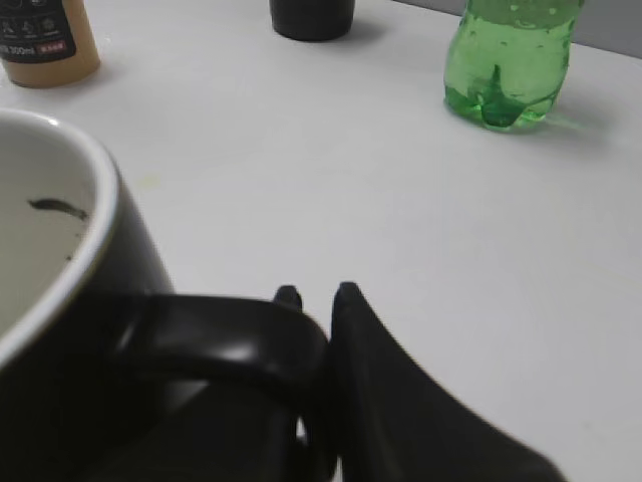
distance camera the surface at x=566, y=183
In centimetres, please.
The surface at x=566, y=183 sits about 22.3 centimeters away.

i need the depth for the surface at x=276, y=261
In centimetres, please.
Close to 18.5 centimeters.

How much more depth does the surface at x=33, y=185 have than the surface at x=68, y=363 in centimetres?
4.6 centimeters more distance.

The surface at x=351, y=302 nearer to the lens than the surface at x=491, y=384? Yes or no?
yes

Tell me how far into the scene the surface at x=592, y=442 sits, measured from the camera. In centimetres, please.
Depth: 13.7 centimeters.

